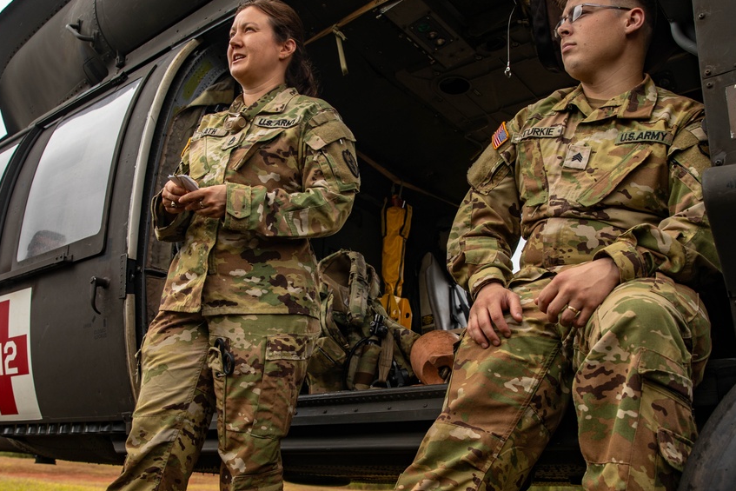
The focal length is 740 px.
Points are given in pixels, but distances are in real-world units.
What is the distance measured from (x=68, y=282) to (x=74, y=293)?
0.07 metres

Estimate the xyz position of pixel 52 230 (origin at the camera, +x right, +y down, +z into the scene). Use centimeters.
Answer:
(-134, -6, 318)

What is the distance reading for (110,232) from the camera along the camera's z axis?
2.87m

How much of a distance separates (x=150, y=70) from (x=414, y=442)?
2.02m

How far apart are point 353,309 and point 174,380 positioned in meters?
1.62

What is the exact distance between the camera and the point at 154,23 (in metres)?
3.42

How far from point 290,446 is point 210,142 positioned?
0.99m

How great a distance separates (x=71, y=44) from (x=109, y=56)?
387mm

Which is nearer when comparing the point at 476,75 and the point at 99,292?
the point at 99,292

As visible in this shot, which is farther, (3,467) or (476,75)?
(3,467)

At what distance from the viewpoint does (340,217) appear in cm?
209

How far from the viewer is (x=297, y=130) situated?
85.1 inches

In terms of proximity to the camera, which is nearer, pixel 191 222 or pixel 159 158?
pixel 191 222

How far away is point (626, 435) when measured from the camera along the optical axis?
4.24 ft

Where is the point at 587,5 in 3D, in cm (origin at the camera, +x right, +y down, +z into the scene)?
(57, -62, 191)

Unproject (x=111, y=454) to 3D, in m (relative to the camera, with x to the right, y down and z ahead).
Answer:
(-1.05, 0.86, 3.07)

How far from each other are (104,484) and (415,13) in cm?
967

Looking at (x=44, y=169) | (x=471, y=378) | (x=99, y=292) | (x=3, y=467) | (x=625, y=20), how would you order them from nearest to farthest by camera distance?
1. (x=471, y=378)
2. (x=625, y=20)
3. (x=99, y=292)
4. (x=44, y=169)
5. (x=3, y=467)

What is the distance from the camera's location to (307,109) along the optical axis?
2.20 m

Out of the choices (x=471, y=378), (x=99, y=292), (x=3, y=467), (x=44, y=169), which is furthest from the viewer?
(x=3, y=467)

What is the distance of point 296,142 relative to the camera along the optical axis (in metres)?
2.17

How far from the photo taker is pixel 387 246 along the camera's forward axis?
449cm

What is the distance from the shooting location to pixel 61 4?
425 centimetres
